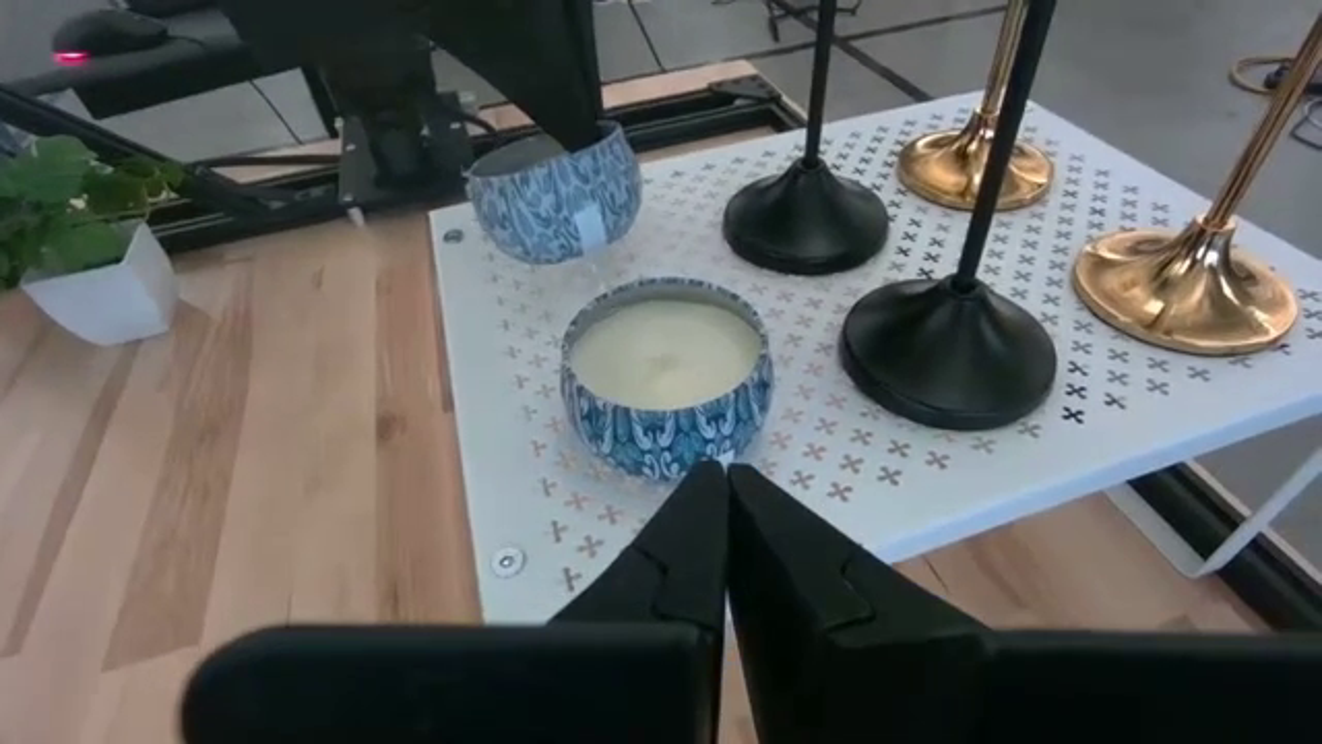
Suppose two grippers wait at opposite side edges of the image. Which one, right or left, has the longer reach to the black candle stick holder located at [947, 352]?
Left.
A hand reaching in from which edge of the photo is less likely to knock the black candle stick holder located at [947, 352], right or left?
Left.
